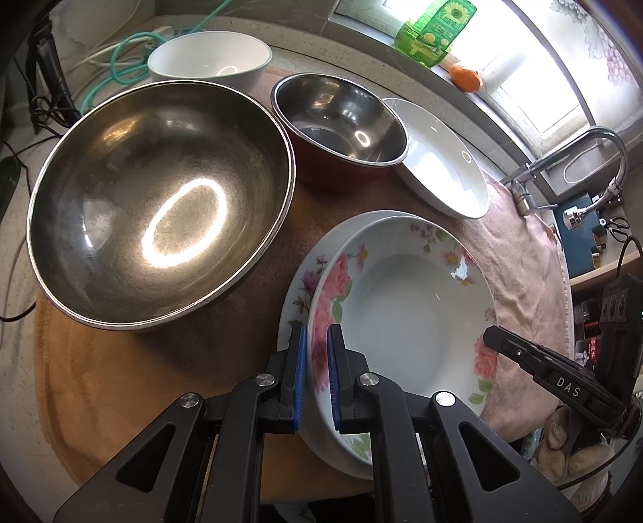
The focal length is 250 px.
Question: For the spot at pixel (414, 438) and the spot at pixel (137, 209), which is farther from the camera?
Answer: the spot at pixel (137, 209)

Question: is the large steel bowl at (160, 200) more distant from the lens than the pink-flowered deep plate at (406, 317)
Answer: no

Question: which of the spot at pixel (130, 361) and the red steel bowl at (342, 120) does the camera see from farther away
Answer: the red steel bowl at (342, 120)

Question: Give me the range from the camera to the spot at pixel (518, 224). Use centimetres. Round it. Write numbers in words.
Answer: thirty-three centimetres

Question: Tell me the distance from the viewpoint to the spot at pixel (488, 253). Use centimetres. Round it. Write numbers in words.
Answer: twenty-five centimetres

